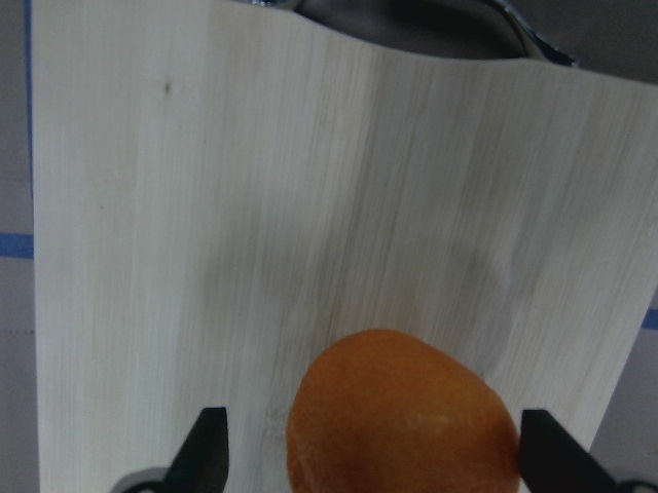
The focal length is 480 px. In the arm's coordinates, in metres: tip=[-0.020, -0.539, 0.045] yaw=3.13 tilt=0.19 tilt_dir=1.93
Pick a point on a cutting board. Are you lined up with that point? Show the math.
Cutting board: at (265, 185)
Where the gripper would land: (368, 419)
Offset right in the picture ≈ -0.032 m
Offset up in the picture ≈ 0.075 m
Picture right, in the arm's axes = (cos(yaw), sin(yaw)) = (cos(3.13), sin(3.13)) = (-1.000, 0.012)
Picture up, in the arm's axes = (-sin(yaw), cos(yaw)) = (-0.012, -1.000)
Move = offset right × picture right + offset up × picture up = -0.032 × (-1.000, 0.012) + 0.075 × (-0.012, -1.000) = (0.031, -0.075) m
New position = tip + move = (-0.020, -0.539) + (0.031, -0.075) = (0.011, -0.614) m
Distance to move = √(0.031² + (-0.075)²) = 0.081 m
Lined up (within 0.02 m)? 0.081 ≥ 0.02, so no
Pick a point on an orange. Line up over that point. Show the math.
Orange: at (392, 416)
Where the gripper would land: (368, 419)
Offset right in the picture ≈ 0.005 m
Offset up in the picture ≈ 0.013 m
Picture right, in the arm's axes = (cos(yaw), sin(yaw)) = (cos(3.13), sin(3.13)) = (-1.000, 0.012)
Picture up, in the arm's axes = (-sin(yaw), cos(yaw)) = (-0.012, -1.000)
Move = offset right × picture right + offset up × picture up = 0.005 × (-1.000, 0.012) + 0.013 × (-0.012, -1.000) = (-0.005, -0.013) m
New position = tip + move = (-0.020, -0.539) + (-0.005, -0.013) = (-0.025, -0.552) m
Distance to move = √((-0.005)² + (-0.013)²) = 0.014 m
Lined up before the move (within 0.02 m)? 0.014 < 0.02, so yes
